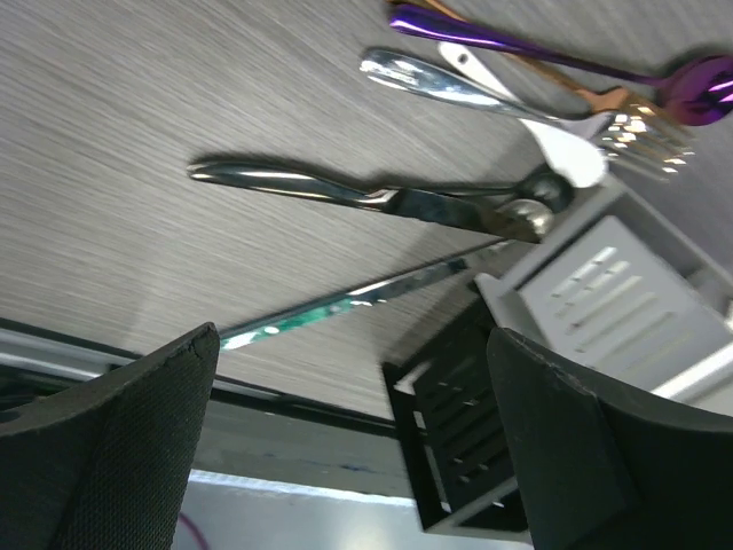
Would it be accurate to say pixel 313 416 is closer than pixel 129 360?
No

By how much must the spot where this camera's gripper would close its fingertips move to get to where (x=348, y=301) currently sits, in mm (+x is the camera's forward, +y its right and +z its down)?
(156, -9, -2)

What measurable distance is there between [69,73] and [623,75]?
0.266 m

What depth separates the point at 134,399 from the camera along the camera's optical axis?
9.2cm

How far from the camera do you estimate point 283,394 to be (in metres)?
0.370

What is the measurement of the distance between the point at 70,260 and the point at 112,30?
130mm

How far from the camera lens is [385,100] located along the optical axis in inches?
8.81

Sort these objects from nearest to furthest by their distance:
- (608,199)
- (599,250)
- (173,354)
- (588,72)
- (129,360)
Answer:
(173,354), (588,72), (599,250), (608,199), (129,360)

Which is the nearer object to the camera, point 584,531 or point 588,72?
point 584,531

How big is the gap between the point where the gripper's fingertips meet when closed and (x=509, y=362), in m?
0.049

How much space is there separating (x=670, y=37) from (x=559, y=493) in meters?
0.243

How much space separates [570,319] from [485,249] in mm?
71

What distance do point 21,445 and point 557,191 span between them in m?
0.281

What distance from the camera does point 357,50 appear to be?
20.6cm

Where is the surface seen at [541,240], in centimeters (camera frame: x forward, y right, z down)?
(30.3, 11.7, -2.5)

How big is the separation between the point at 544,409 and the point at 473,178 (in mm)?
183

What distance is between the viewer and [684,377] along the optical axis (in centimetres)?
20.1

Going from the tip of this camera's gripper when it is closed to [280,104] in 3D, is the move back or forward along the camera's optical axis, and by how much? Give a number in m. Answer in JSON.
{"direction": "forward", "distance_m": 0.066}

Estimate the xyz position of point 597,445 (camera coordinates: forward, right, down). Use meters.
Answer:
(0.083, 0.043, 0.031)

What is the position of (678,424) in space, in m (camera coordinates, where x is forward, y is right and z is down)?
(0.065, 0.045, 0.021)

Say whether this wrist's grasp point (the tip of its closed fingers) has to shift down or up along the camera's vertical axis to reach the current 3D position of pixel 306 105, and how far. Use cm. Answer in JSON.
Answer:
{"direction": "up", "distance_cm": 10.2}

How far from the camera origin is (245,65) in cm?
20.1

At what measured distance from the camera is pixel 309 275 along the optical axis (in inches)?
11.42

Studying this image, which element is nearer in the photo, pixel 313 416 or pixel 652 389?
pixel 652 389

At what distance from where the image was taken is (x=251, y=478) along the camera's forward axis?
44.5 centimetres

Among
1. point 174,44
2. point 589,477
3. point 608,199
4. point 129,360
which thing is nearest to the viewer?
point 589,477

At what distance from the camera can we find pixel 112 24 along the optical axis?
0.182m
